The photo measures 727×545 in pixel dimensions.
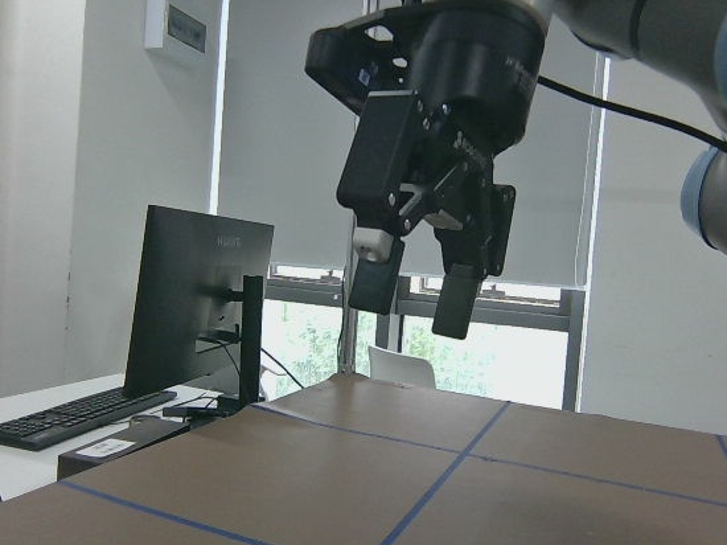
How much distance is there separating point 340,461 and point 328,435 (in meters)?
0.107

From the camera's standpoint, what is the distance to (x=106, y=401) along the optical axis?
1.360 metres

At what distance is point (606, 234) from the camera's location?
2256 millimetres

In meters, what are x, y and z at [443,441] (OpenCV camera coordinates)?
(0.130, 0.275, 0.995)

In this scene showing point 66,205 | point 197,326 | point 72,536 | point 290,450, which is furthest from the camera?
point 66,205

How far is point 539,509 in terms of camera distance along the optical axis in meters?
0.747

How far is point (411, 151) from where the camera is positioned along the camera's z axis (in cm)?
28.6

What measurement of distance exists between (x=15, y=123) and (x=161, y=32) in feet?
2.059

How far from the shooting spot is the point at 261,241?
1383 millimetres

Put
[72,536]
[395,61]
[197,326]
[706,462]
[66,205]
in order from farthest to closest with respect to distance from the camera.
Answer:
[66,205] → [197,326] → [706,462] → [72,536] → [395,61]

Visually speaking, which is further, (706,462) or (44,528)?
(706,462)

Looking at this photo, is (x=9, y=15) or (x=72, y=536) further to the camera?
(x=9, y=15)

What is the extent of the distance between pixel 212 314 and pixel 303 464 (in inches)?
17.61

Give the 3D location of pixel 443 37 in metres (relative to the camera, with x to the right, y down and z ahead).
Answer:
(0.041, -0.121, 0.315)

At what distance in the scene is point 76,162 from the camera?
211.1cm

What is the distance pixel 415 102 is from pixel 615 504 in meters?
0.700

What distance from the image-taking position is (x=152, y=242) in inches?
38.47

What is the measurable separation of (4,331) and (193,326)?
1.462m

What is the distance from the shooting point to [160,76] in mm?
2445

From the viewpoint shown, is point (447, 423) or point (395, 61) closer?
point (395, 61)

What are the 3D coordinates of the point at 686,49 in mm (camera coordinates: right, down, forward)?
(169, -117, 316)

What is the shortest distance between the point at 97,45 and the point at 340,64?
2.129m

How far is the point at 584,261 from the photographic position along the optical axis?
232.5 cm
